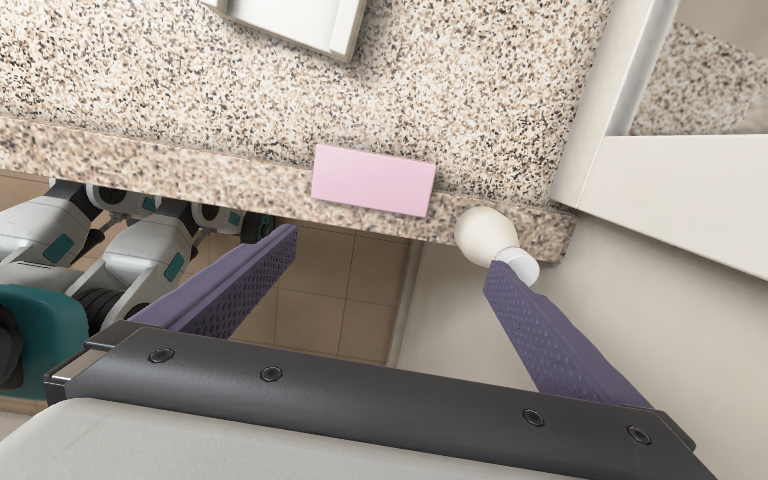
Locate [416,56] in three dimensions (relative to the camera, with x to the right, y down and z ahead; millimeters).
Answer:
(29, -163, 275)

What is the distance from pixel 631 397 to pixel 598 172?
0.200 metres

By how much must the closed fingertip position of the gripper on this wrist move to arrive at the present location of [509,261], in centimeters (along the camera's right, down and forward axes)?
(7.8, 0.1, -0.3)

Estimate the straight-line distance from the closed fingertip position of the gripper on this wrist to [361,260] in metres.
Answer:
1.105

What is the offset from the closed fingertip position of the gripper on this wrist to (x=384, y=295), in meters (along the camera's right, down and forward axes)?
(-0.003, 0.230, 1.147)

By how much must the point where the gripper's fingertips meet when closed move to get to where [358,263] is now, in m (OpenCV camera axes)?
(-0.114, 0.087, 1.103)

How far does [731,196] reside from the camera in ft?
0.484

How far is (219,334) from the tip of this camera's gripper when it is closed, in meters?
0.116

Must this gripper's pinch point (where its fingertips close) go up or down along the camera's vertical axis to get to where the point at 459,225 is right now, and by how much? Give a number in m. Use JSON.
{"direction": "up", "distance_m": 0.026}

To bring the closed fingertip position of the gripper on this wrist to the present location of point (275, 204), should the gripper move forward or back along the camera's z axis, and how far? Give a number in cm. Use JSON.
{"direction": "forward", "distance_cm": 9.1}

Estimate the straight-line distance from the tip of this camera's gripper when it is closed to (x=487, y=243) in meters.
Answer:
0.082

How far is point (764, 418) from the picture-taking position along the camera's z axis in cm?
14.2

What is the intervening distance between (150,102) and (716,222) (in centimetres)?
42.6

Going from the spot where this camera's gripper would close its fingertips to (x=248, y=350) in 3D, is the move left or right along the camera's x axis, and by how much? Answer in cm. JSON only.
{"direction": "left", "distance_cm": 3.8}

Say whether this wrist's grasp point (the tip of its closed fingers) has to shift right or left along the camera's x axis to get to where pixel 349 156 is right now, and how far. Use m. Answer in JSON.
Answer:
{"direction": "left", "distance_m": 0.036}

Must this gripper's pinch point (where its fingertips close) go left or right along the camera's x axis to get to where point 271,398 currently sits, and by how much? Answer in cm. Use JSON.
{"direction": "left", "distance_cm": 2.8}

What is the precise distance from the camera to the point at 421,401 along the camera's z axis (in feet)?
0.222

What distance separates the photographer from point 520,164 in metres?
0.302

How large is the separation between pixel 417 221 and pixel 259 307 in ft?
4.192

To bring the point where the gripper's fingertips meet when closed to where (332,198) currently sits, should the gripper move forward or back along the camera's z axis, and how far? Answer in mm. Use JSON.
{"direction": "forward", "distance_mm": 80}
